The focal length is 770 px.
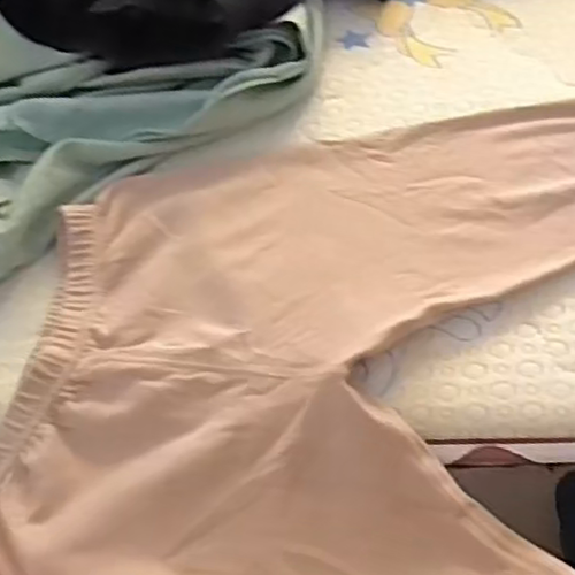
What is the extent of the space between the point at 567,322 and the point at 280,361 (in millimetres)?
175

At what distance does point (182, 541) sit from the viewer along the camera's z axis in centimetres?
44.7

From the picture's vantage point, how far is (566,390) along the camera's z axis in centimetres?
42.8

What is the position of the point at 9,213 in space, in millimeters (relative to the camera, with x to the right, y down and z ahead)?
(-178, -48, 531)

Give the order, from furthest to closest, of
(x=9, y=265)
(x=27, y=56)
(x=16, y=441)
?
1. (x=27, y=56)
2. (x=9, y=265)
3. (x=16, y=441)

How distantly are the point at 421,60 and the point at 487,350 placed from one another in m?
0.26

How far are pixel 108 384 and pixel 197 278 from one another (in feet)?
0.28

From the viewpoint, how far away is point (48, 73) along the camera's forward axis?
1.932 feet

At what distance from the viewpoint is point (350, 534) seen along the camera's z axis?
1.438 feet

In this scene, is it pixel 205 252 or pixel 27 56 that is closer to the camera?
pixel 205 252

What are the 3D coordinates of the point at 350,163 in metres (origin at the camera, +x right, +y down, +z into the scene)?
(0.045, -0.087, 0.543)

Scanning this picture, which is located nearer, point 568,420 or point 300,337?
point 568,420

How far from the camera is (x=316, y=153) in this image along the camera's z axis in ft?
1.82

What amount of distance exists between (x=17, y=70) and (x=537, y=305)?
0.41 meters

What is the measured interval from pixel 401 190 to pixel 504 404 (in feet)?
0.55

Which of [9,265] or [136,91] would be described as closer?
[9,265]

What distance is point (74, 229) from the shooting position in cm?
53.6

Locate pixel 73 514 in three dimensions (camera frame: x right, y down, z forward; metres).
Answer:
(-0.118, 0.127, 0.449)

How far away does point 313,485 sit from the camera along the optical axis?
1.441ft

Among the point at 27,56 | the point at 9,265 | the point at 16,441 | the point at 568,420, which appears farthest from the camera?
the point at 27,56

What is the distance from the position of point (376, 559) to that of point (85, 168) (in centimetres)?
32.7

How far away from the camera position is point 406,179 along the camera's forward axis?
526 millimetres

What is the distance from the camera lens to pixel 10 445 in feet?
1.56
